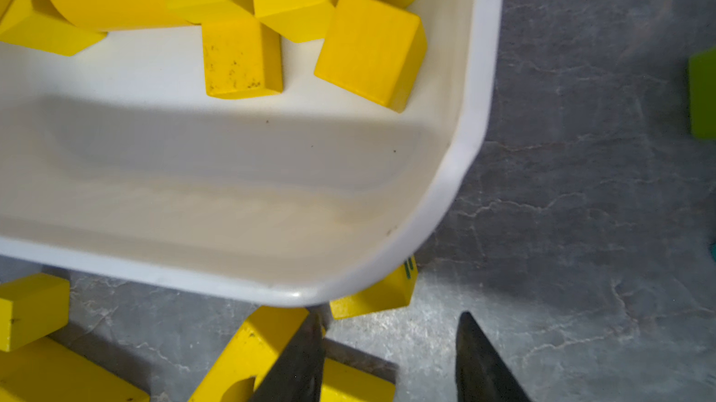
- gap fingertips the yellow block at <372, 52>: 8.3 centimeters.
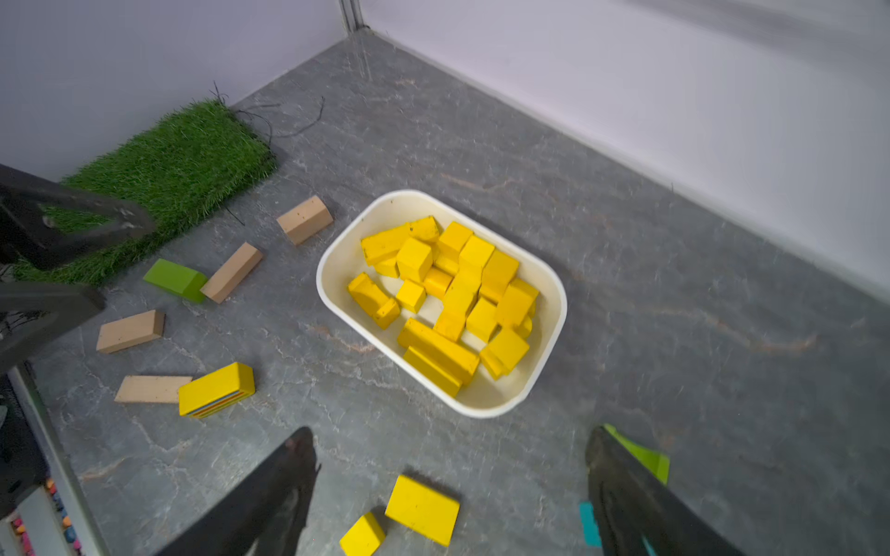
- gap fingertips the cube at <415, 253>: 25.7 centimeters.
